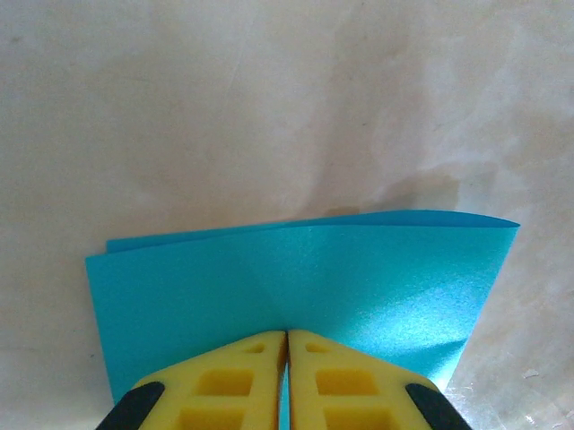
Given the surface at (x=551, y=314) and the surface at (x=273, y=385), return the one closer to the camera.
Answer:
In this photo, of the surface at (x=551, y=314) and the surface at (x=273, y=385), the one closer to the camera is the surface at (x=273, y=385).
What's the range from the camera to the surface at (x=101, y=184) (cm)?
Answer:
The distance from the camera to the surface at (x=101, y=184) is 6.0 cm.
Estimate how far from the lens the surface at (x=343, y=176) is. In cm, please.
Answer:
Looking through the camera, the surface at (x=343, y=176) is about 7.8 cm away.
Are the camera and the surface at (x=137, y=223) separated by more than 5 cm?
Answer:
Yes.
